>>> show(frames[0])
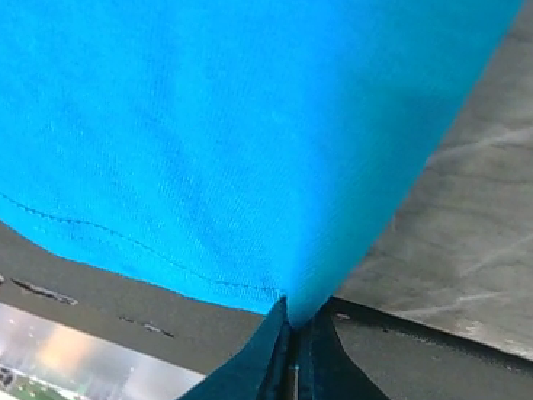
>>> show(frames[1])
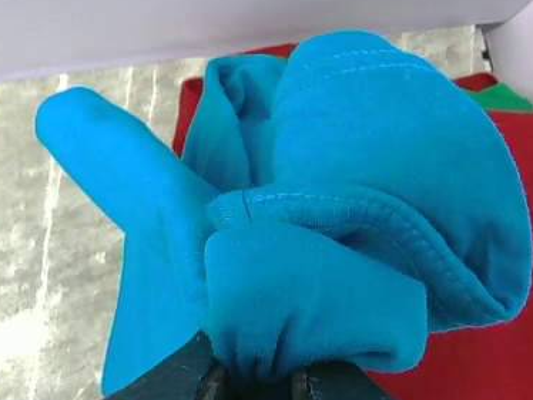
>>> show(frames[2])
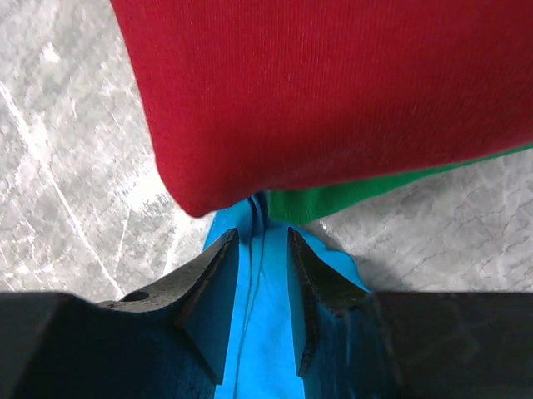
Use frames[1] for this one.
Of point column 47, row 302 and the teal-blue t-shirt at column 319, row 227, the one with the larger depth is point column 47, row 302.
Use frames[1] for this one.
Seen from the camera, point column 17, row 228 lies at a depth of 378mm.
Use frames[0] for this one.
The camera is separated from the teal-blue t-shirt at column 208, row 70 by 84mm.
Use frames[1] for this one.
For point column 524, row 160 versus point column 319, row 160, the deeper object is point column 524, row 160.
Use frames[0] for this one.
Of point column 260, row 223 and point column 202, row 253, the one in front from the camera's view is point column 260, row 223.
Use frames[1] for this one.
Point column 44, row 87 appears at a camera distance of 397mm.
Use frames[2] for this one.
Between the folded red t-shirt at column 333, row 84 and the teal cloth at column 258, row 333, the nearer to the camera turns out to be the folded red t-shirt.
